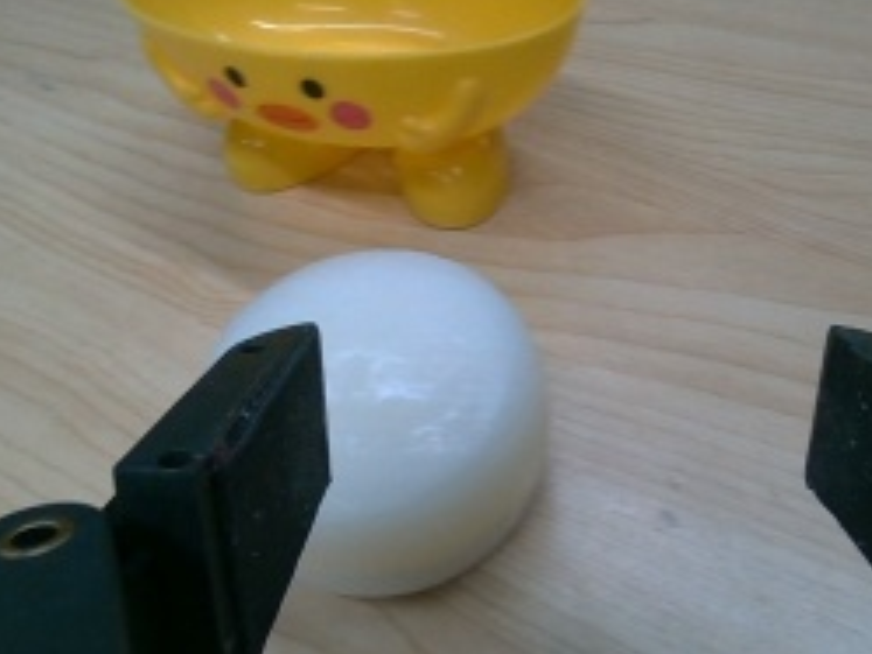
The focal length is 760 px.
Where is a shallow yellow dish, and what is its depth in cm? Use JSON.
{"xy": [407, 1], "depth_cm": 22.6}
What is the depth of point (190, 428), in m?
0.071
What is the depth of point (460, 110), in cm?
17.6
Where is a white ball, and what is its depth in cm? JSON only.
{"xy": [439, 424], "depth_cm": 12.9}
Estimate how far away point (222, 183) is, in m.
0.232
